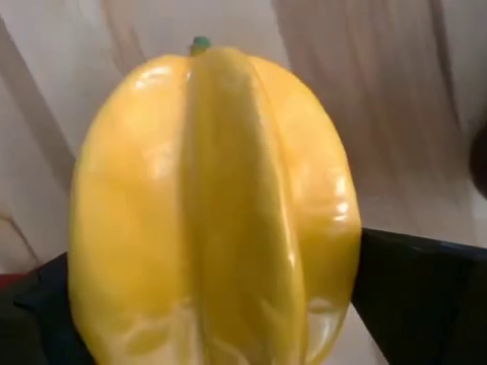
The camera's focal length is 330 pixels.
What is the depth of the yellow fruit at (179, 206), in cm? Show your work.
Real size ≈ 6.8 cm
Endpoints: (72, 206), (356, 206)
Apparent size = 356 - 72 = 284 px
Distance from the camera = focal length · real size / apparent size = 330 · 6.8 / 284 = 7.9 cm
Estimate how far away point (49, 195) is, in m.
0.14
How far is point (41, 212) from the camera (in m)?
0.15
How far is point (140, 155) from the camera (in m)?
0.08
